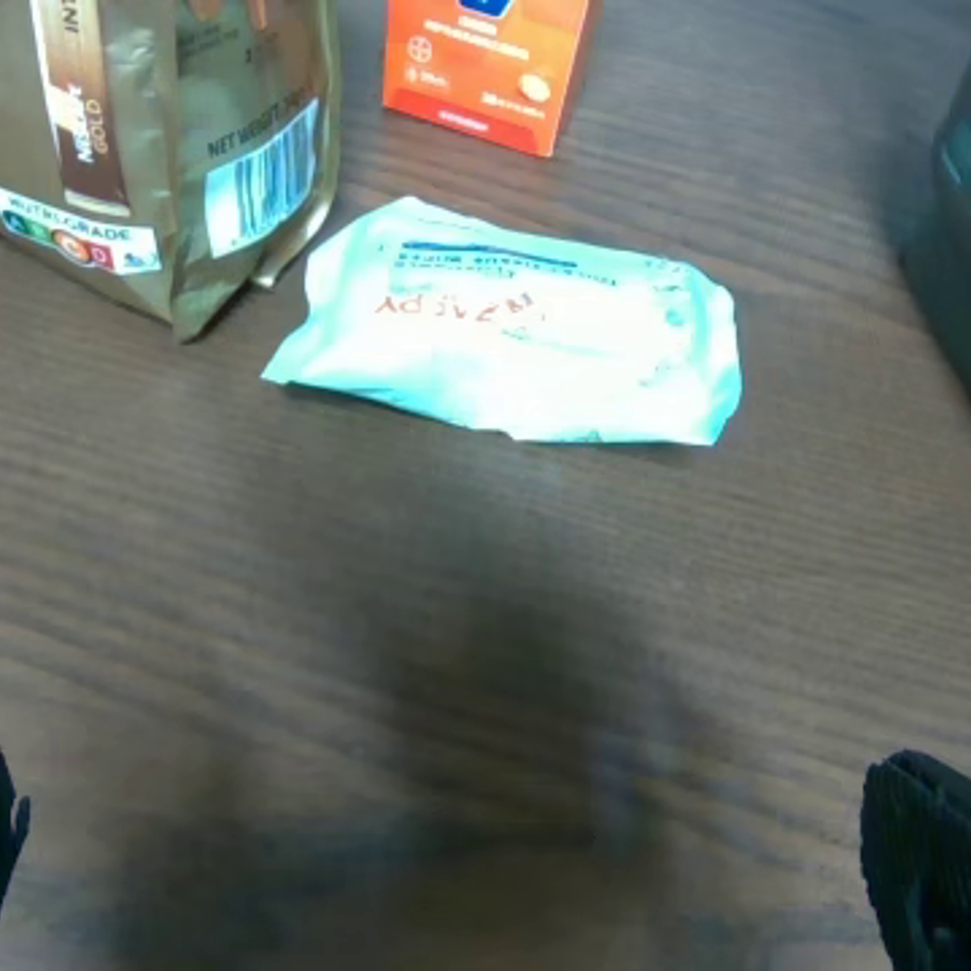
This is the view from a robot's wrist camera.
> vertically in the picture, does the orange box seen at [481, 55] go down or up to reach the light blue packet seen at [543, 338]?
Down.
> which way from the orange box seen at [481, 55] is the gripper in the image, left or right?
Left.
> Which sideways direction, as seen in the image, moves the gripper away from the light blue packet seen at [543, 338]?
Left.
